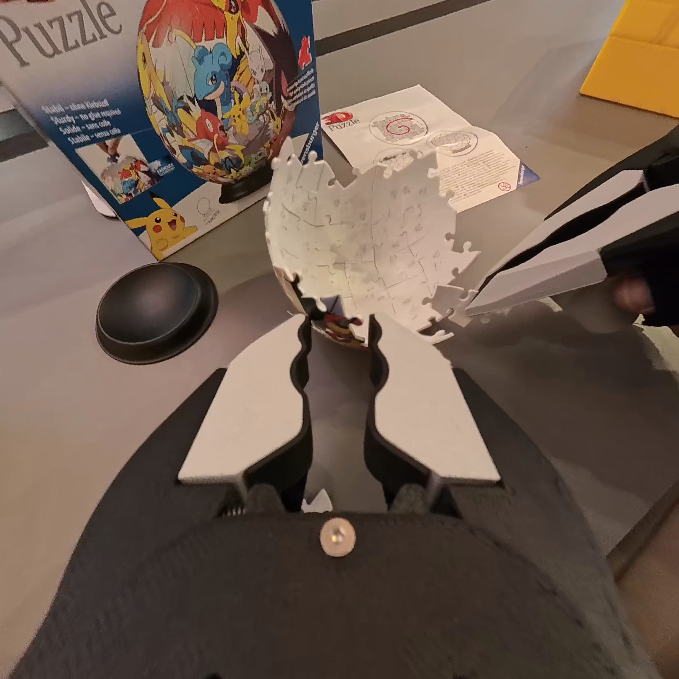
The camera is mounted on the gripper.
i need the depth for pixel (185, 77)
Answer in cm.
17.8 cm
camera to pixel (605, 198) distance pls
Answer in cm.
14.4 cm
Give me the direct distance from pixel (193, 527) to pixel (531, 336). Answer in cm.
22.4 cm
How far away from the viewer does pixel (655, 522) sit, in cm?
15.4 cm
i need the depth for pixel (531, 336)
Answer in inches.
8.0 in
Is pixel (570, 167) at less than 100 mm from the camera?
No
